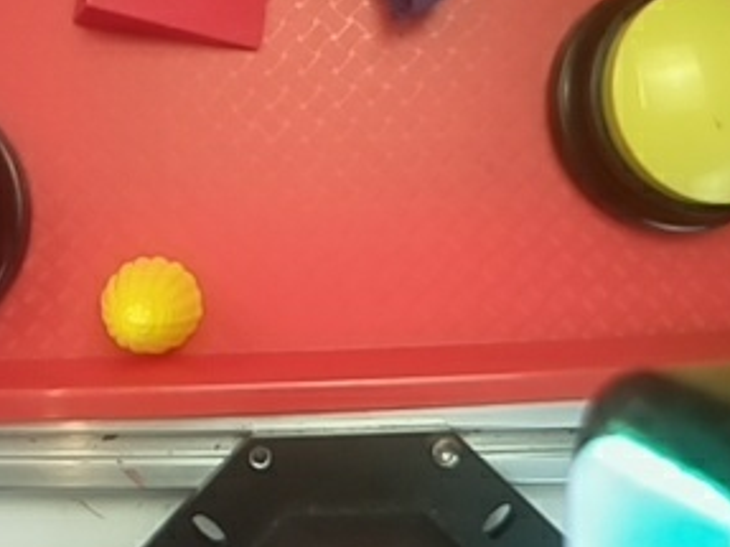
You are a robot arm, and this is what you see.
What's the distance to the tray near (319, 344) from the camera position in centimeters?
Answer:
About 28.6 cm.
The surface at (199, 344) is how far from the camera in centimeters?
Answer:
About 28.2 cm.
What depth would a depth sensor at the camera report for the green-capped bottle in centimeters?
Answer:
There isn't a green-capped bottle in this view.
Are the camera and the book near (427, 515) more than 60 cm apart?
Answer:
I can't spot any book.
